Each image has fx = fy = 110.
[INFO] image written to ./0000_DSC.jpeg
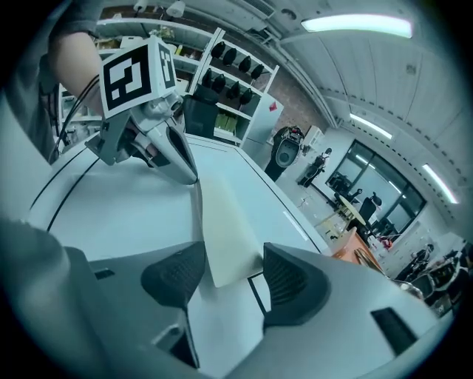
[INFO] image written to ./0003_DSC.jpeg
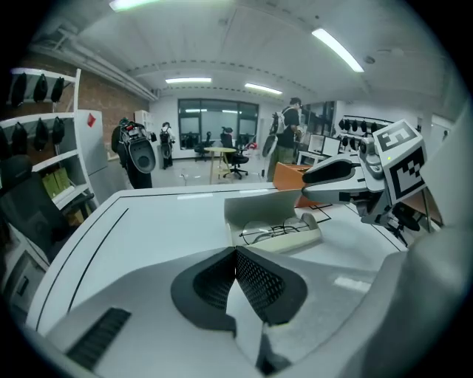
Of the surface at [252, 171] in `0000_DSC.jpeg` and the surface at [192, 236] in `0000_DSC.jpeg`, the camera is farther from the surface at [252, 171] in `0000_DSC.jpeg`.
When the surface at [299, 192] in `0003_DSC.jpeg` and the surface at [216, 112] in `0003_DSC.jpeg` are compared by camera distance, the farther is the surface at [216, 112] in `0003_DSC.jpeg`.
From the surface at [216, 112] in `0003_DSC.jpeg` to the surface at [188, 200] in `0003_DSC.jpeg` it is 499cm.
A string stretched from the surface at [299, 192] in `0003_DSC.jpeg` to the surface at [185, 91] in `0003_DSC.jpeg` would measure 529cm.
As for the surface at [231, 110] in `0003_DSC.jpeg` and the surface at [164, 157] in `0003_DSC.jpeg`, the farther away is the surface at [231, 110] in `0003_DSC.jpeg`.
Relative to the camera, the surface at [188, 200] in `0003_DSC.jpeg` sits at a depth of 27cm.
